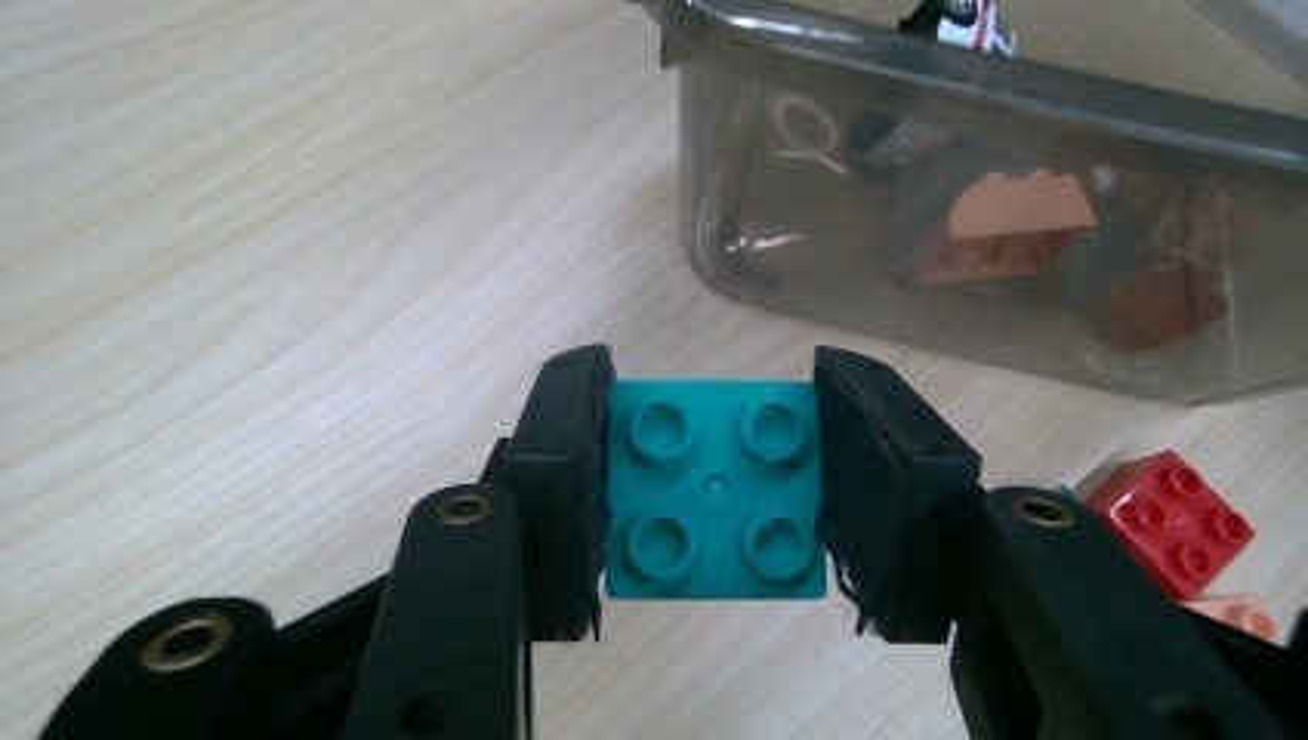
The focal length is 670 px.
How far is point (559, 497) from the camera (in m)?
0.08
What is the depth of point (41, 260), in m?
0.23
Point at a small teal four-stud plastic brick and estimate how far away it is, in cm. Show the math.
Position in the image: (714, 473)
Endpoints: (717, 383), (717, 596)
Size in the image = 596 - 383 = 213 px
Physical size: about 3.2 cm
Depth = focal length * physical size / size in the image = 670 * 3.2 / 213 = 10.1 cm
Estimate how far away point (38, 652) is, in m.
0.19
